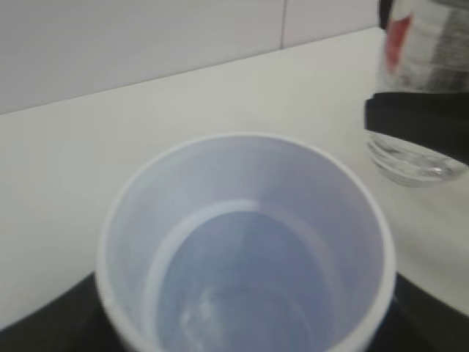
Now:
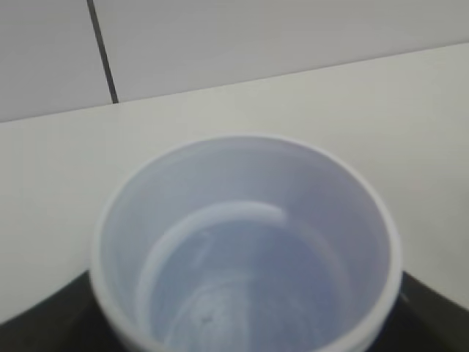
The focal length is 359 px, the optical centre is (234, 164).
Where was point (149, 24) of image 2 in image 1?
[5, 52]
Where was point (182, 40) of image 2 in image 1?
[39, 63]
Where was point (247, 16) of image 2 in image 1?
[96, 41]
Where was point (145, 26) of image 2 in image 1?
[2, 54]
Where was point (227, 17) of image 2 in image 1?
[78, 43]
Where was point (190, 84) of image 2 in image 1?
[54, 98]
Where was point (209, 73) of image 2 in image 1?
[70, 88]
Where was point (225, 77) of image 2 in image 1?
[86, 91]
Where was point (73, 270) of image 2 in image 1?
out of view
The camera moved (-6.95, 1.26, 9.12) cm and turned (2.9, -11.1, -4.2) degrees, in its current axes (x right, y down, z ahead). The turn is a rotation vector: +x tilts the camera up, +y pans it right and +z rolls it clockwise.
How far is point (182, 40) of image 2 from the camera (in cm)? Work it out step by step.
Match in image 1: (39, 63)
Lens distortion: small
Corrected for the turn = (39, 63) rotated by (-2.9, 11.1, 4.2) degrees = (130, 79)
Shift in x = 130 − 182 = -52 px
Pixels from centre = 130 − 234 = -104 px
Depth = (focal length × move right − pixels from centre × move ahead) ÷ shift = (359 × (-6.95) − (-104) × 9.12) ÷ (-52) = (-2495.05 − (-948.48)) ÷ (-52) = -1546.57 ÷ (-52) = 29.7 cm
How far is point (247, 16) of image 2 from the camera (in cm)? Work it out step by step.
Match in image 1: (96, 41)
Lens distortion: small
Corrected for the turn = (96, 41) rotated by (-2.9, 11.1, 4.2) degrees = (181, 60)
Shift in x = 181 − 247 = -66 px
Pixels from centre = 181 − 234 = -53 px
Depth = (focal length × move right − pixels from centre × move ahead) ÷ shift = (359 × (-6.95) − (-53) × 9.12) ÷ (-66) = (-2495.05 − (-483.36)) ÷ (-66) = -2011.69 ÷ (-66) = 30.5 cm
